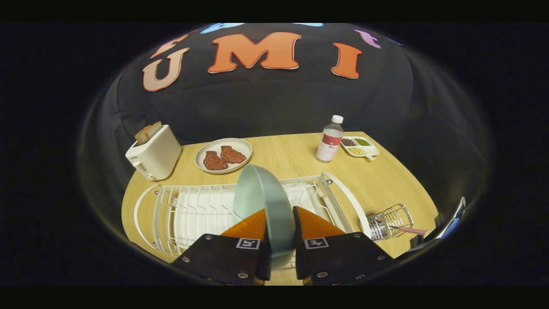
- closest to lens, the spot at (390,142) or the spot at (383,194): the spot at (383,194)
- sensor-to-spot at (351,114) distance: 59.6 cm
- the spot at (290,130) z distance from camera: 62.7 cm
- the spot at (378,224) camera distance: 22.8 cm
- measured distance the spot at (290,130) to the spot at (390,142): 74.4 cm
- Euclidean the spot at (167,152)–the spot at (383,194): 72.9 cm
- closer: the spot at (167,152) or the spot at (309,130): the spot at (167,152)
